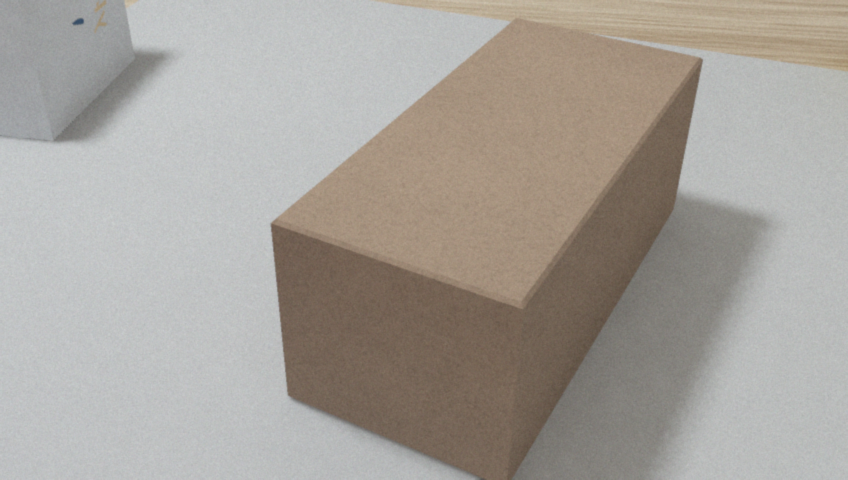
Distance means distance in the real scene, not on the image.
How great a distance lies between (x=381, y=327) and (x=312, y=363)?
0.96 inches

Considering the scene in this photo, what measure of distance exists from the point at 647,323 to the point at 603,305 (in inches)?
0.66

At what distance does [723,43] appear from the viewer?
1.227 ft

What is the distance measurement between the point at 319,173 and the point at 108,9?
4.11 inches

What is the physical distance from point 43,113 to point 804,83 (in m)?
0.261

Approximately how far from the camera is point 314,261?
0.610ft

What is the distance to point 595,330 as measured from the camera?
0.227 meters

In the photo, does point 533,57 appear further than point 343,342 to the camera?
Yes

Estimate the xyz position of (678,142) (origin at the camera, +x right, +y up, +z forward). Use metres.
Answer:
(0.067, 0.026, 0.252)

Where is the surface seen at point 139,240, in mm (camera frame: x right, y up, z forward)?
(-78, 0, 262)

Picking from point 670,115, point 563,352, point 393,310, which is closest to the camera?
point 393,310

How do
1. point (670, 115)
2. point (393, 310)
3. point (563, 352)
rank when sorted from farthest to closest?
point (670, 115) > point (563, 352) > point (393, 310)

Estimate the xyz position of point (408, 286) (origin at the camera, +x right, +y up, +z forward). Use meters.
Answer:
(-0.003, -0.009, 0.177)

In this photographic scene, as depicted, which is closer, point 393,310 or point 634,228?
point 393,310

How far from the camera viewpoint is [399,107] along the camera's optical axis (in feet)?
1.073

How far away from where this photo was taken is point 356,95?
33.4 centimetres

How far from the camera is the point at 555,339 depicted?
19.3 centimetres

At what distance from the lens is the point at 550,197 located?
0.193m

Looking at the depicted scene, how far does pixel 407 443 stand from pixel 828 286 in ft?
0.403

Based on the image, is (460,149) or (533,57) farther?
(533,57)

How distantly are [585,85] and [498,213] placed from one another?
0.062 m

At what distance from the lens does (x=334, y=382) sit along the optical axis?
0.203m

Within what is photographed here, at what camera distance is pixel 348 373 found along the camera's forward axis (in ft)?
0.652
